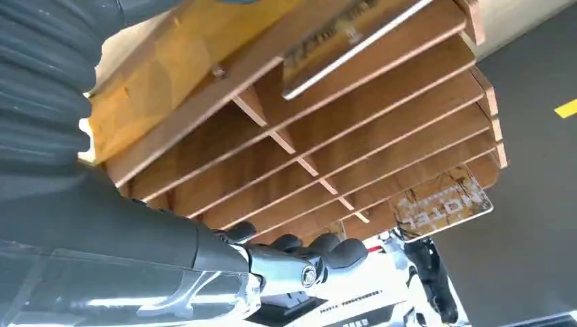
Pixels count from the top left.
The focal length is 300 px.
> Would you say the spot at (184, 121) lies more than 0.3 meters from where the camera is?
No.
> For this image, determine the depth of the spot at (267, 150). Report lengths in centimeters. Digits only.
16.9
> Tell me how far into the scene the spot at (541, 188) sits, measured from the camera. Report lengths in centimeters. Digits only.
22.3
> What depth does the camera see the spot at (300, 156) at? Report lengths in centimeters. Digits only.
16.0
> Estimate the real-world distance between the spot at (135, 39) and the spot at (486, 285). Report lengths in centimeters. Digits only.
29.2
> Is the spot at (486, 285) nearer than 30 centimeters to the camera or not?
Yes.
